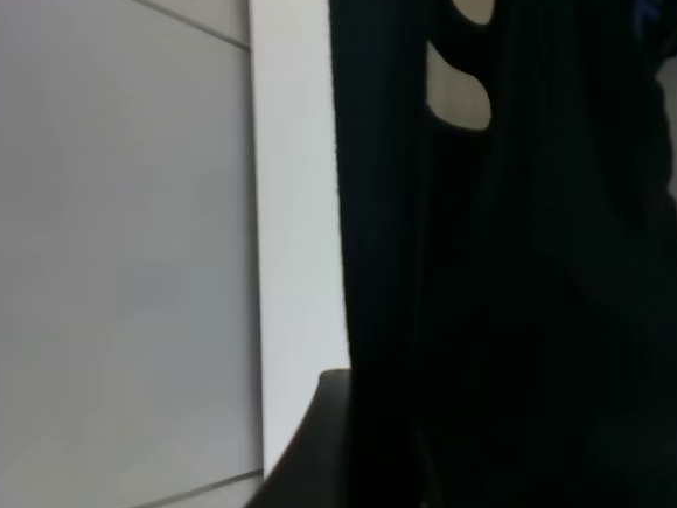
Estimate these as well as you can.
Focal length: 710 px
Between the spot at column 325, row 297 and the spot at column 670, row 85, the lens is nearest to the spot at column 670, row 85.
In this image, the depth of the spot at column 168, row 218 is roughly 0.649 m.
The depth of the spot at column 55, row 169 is 0.534 m.
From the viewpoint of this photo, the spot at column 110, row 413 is 0.596 m away.
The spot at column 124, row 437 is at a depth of 0.612 m.
